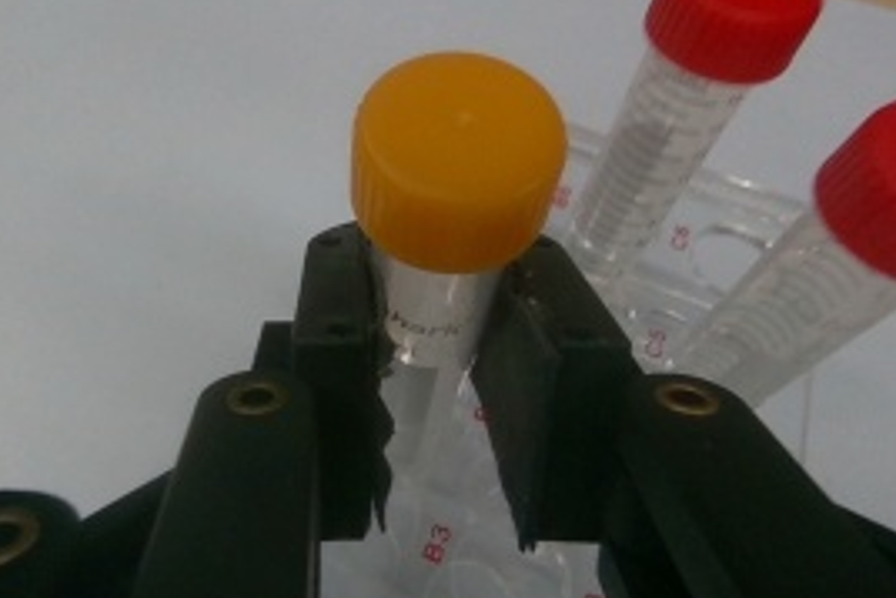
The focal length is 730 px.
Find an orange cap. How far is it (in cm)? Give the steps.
Pixel: (459, 125)
Edge pixels: (459, 55), (459, 272)
Size in pixels = 272 - 55 = 217 px
Physical size ≈ 1.8 cm
Distance = focal length * physical size / size in pixels = 730 * 1.8 / 217 = 6.1 cm
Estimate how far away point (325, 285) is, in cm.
8.6
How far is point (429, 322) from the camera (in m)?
0.08
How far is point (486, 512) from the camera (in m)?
0.16
